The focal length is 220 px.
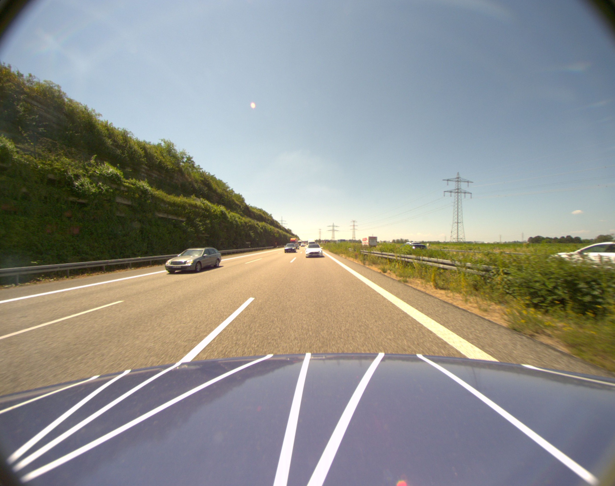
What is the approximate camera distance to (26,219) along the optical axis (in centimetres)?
1234

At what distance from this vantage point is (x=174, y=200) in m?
26.4

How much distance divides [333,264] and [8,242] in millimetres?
18189

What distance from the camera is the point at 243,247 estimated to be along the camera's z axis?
4730cm

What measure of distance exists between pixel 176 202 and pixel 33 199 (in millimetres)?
14153

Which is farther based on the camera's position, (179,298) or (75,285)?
(75,285)

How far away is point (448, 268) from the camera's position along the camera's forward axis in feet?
25.1

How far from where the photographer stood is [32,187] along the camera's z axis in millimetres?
12882

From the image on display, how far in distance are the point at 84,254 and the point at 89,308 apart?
489 inches

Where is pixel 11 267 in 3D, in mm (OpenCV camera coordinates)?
(-14652, 1077, 10663)

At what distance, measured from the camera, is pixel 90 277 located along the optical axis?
12198 mm

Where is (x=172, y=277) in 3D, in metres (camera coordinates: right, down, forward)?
(-7.30, 1.72, 11.56)

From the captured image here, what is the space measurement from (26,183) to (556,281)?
2392cm

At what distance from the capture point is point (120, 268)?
17.2m

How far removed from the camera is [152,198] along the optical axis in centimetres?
2312

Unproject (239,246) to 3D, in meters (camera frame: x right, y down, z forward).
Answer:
(-15.00, 0.26, 46.86)

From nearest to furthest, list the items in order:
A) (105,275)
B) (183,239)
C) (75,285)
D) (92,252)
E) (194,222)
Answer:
1. (75,285)
2. (105,275)
3. (92,252)
4. (183,239)
5. (194,222)

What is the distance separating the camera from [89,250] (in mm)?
15151

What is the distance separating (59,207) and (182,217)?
13.7 metres

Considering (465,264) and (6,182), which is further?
(6,182)

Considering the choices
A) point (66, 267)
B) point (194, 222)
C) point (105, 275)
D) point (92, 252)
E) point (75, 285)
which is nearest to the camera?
point (75, 285)

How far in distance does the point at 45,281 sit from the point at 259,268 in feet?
34.4

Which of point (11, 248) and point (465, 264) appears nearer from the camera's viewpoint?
point (465, 264)
